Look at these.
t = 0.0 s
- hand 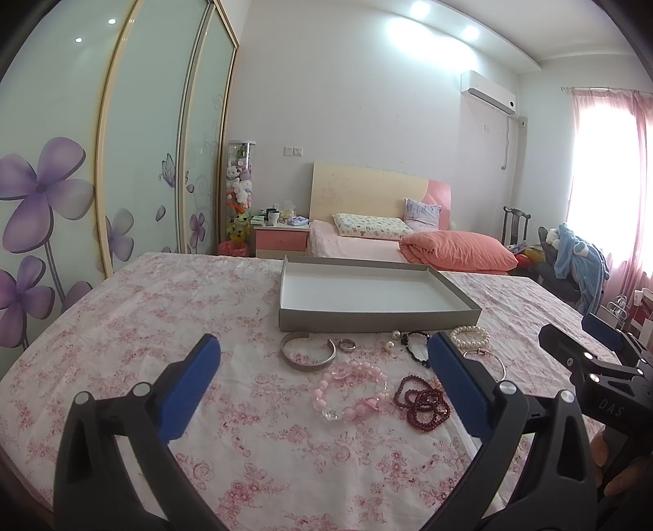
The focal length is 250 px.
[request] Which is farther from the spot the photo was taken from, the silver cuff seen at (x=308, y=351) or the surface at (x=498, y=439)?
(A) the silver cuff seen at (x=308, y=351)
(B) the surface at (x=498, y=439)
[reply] (A) the silver cuff seen at (x=308, y=351)
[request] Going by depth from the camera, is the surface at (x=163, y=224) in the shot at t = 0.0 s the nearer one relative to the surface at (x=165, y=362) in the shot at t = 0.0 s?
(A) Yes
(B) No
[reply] (B) No
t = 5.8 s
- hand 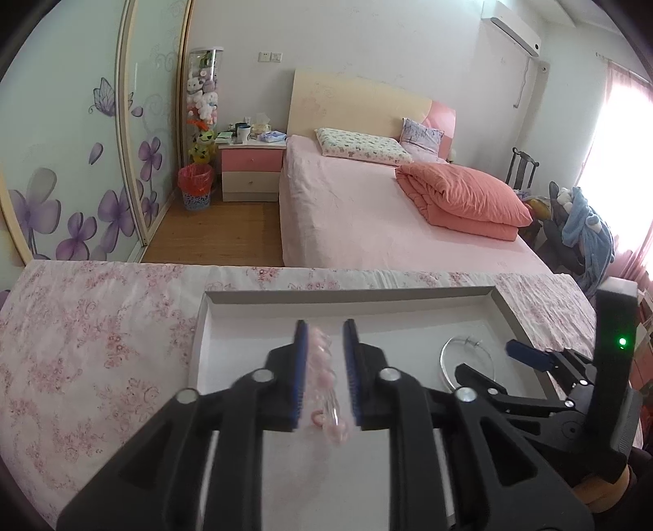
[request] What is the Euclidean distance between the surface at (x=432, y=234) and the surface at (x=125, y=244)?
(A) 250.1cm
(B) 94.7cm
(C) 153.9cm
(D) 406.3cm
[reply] (C) 153.9cm
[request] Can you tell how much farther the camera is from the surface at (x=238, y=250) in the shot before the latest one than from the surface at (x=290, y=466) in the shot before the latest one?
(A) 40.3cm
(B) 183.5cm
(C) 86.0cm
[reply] (B) 183.5cm
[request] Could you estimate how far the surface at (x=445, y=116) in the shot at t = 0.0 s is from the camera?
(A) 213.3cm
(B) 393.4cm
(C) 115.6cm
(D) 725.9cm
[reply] (A) 213.3cm
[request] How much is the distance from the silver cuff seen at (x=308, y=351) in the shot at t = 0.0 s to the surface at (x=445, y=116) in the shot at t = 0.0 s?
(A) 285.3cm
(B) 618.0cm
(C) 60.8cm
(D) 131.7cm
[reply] (A) 285.3cm
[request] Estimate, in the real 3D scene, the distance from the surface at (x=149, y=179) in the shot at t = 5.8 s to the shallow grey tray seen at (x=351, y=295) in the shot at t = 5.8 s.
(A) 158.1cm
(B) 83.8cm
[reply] (A) 158.1cm
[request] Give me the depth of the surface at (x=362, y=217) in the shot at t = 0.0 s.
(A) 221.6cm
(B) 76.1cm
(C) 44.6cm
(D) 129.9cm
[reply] (A) 221.6cm
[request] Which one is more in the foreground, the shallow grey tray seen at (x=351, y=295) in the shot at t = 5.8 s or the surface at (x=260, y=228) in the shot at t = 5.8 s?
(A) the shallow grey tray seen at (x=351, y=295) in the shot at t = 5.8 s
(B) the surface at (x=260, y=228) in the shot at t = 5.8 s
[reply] (A) the shallow grey tray seen at (x=351, y=295) in the shot at t = 5.8 s
